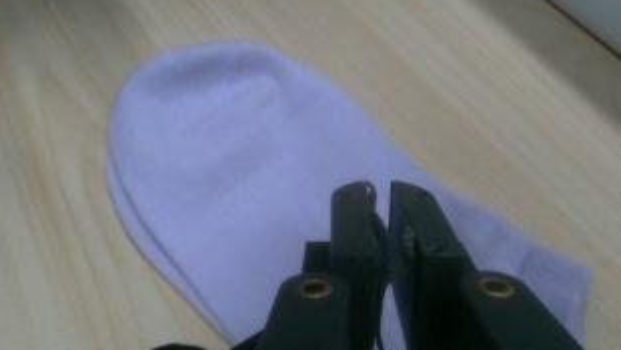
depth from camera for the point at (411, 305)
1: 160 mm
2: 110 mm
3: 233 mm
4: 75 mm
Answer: 4
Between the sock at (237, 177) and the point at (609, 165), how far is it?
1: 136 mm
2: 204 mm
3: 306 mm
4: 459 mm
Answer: 1
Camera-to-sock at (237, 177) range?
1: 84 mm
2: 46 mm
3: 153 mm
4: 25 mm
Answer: 3
